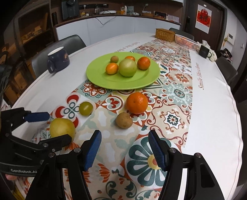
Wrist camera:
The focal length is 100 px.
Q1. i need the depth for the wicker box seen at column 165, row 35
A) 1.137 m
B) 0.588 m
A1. B

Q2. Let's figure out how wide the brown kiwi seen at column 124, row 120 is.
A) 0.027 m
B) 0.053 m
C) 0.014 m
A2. A

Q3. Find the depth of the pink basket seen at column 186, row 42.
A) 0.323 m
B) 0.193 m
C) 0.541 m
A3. C

